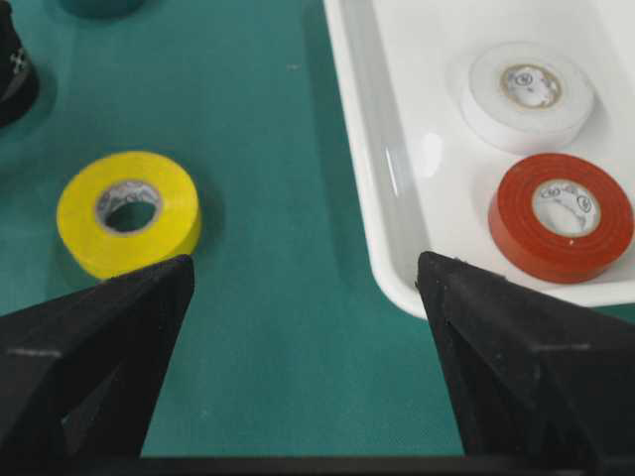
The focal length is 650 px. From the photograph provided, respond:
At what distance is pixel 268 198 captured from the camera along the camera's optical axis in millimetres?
365

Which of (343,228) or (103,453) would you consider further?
(343,228)

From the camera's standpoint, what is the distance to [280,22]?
1.423ft

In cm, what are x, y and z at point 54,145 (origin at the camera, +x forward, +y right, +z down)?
(37.9, -15.3, -6.0)

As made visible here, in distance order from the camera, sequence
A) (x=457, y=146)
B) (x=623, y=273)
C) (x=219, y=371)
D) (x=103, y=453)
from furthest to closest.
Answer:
(x=457, y=146) → (x=623, y=273) → (x=219, y=371) → (x=103, y=453)

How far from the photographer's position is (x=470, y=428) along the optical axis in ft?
0.393

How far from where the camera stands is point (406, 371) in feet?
1.041

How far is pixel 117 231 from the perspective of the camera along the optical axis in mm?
331

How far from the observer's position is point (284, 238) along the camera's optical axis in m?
0.352

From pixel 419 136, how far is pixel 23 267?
23.5 cm

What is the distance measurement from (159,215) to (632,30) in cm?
33.1

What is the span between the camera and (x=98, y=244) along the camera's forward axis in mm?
326

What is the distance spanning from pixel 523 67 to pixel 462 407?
0.321 meters

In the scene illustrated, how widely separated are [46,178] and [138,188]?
0.199 feet

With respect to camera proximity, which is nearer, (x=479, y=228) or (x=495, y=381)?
(x=495, y=381)

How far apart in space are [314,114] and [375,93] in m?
0.042

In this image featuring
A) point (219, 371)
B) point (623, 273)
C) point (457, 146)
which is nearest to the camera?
point (219, 371)

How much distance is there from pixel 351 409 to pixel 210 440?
6.8cm

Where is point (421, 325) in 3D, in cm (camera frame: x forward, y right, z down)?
(32.9, 5.5, 4.0)

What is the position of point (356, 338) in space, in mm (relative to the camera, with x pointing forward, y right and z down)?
(325, 22, 46)

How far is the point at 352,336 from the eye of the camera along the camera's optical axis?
1.068 ft

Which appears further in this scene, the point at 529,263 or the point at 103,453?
the point at 529,263

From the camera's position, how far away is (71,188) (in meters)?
0.341
